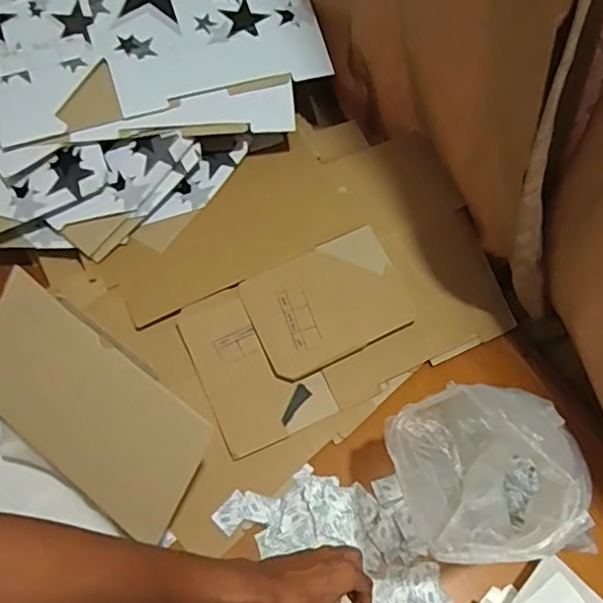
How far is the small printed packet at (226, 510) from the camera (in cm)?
64.1
